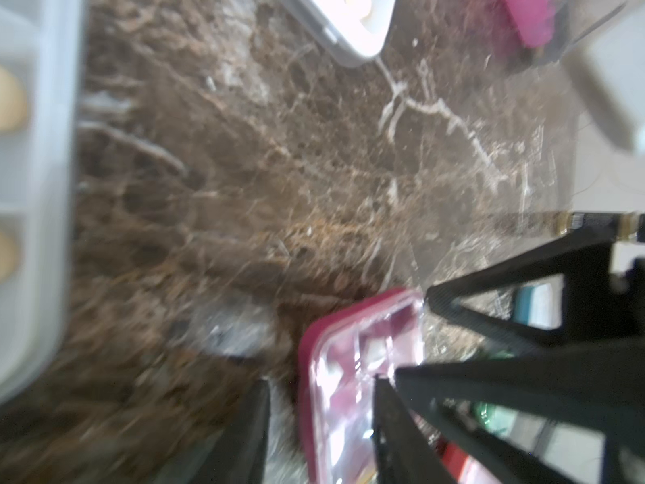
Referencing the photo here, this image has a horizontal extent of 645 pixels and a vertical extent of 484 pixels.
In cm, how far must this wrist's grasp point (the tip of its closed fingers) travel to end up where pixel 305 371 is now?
0.9

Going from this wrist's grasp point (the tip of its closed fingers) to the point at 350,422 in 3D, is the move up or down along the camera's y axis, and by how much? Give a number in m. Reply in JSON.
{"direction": "down", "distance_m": 0.021}

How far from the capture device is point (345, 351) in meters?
0.11

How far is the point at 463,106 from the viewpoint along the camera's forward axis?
0.19 m

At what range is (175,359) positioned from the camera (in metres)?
0.08

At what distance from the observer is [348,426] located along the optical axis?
4.49 inches

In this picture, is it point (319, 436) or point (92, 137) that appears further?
point (319, 436)

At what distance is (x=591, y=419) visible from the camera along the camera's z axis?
0.06 metres

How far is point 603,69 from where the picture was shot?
0.08 metres

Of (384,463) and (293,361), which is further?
(293,361)

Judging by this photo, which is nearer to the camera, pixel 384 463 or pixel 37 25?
pixel 37 25

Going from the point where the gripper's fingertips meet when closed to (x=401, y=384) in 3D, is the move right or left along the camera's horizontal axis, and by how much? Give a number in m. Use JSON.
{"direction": "right", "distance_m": 0.032}

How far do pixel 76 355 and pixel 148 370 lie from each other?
0.02 meters

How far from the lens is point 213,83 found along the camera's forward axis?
8.0 centimetres

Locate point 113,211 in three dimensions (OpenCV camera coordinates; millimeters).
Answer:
(-52, -7, 67)

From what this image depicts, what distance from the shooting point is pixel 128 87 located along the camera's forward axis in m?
0.07

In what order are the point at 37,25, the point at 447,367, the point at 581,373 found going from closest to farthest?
the point at 37,25 → the point at 581,373 → the point at 447,367

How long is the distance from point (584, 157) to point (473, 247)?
497mm

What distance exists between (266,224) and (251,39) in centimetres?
5.6

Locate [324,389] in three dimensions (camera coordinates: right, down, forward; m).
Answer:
(0.001, 0.051, 0.101)

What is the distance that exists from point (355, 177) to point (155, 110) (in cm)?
7.8

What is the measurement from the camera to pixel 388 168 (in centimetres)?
13.8

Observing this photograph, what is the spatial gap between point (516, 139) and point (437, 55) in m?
0.16

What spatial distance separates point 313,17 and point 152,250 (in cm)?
8.9

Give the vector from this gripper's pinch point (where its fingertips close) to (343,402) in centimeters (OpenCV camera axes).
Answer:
(1.0, 1.1, 1.6)

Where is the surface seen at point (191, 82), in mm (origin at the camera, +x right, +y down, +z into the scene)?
(-37, -42, 76)

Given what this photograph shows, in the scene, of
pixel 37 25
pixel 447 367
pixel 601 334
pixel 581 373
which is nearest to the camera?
pixel 37 25
